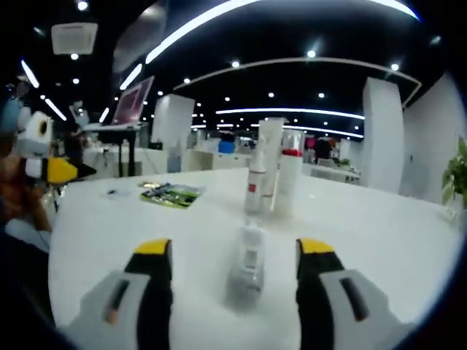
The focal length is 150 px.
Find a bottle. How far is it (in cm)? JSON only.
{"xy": [257, 171], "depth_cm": 27.2}
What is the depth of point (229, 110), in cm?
492.9
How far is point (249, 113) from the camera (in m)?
4.954
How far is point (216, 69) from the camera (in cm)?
294.7
